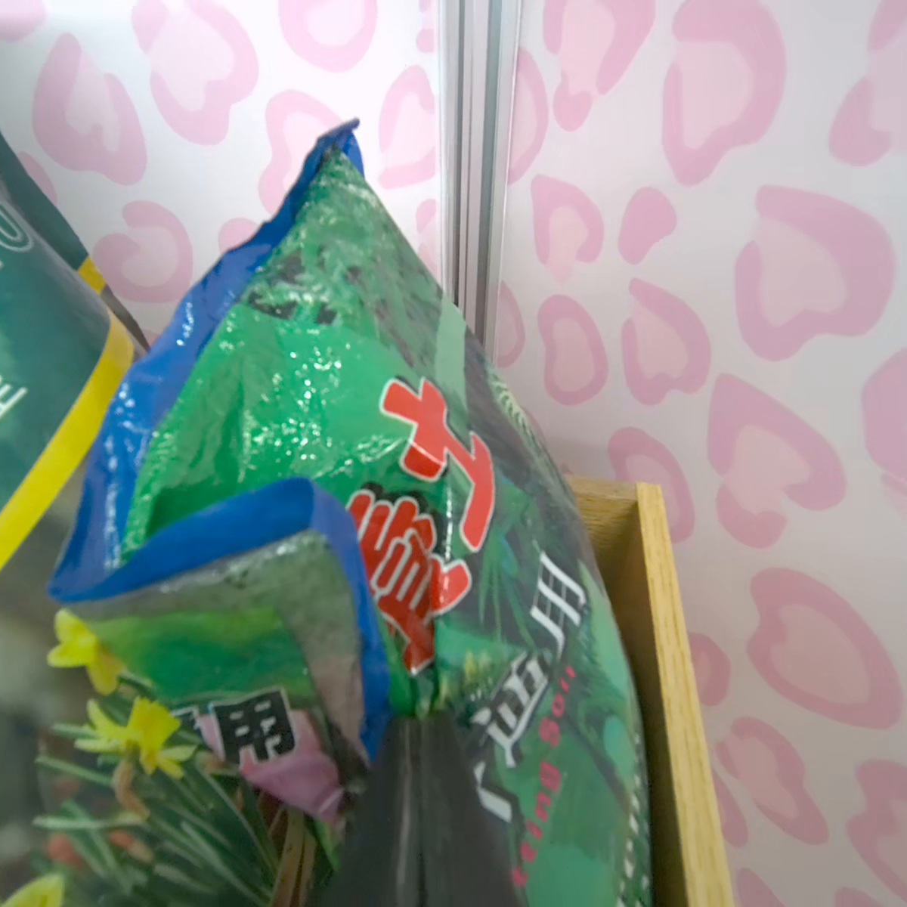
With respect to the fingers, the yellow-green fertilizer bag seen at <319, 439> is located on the left.
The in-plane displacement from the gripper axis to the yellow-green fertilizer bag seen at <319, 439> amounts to 2 cm to the left and 5 cm up.
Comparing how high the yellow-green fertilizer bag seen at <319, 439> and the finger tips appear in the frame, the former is higher.
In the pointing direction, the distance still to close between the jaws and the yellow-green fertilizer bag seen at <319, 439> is 2 cm.
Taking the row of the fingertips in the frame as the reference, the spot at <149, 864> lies below it.
